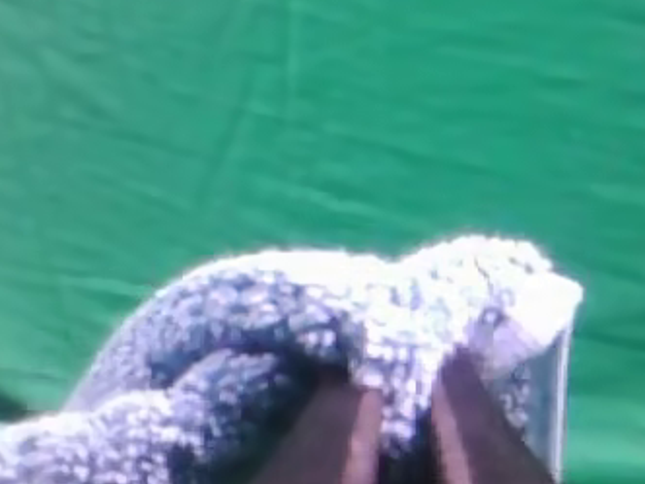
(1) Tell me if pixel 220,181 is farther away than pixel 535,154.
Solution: yes
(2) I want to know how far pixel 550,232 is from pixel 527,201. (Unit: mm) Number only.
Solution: 16
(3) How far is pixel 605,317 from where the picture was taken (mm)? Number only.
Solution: 377
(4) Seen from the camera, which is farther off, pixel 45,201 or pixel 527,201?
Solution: pixel 45,201
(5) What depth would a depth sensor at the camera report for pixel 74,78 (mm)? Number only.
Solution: 407
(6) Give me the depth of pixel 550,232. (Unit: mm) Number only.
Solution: 361
